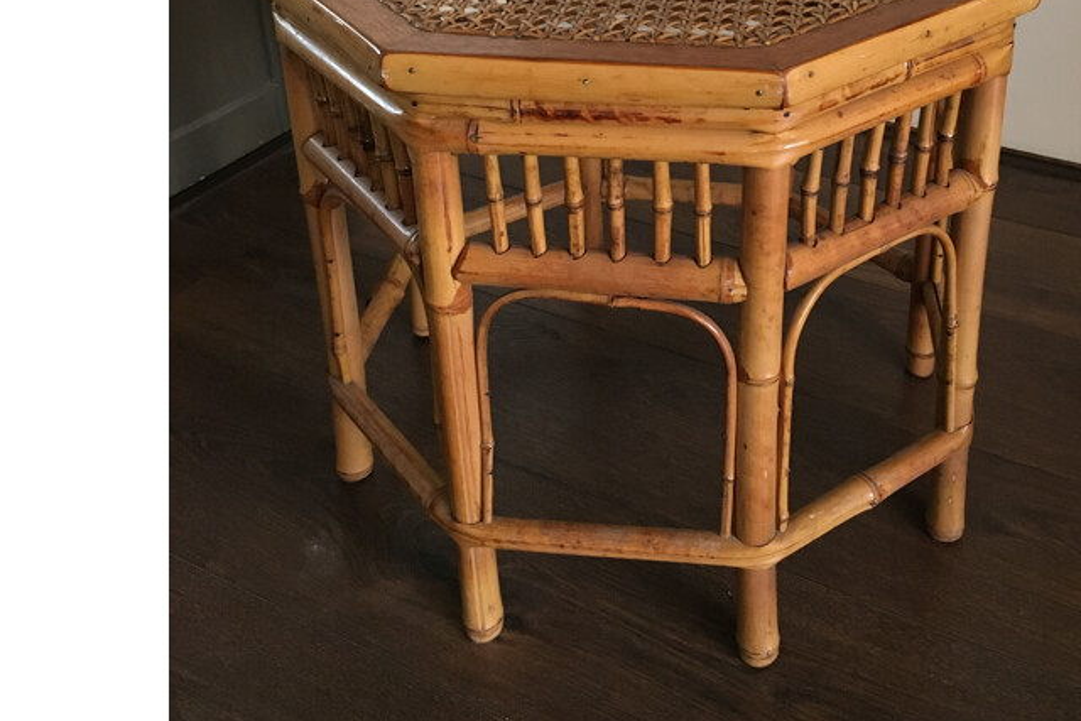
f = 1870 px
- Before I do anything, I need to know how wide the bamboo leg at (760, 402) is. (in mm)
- Roughly 25 millimetres.
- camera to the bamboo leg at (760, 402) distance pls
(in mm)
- Roughly 1173 millimetres.
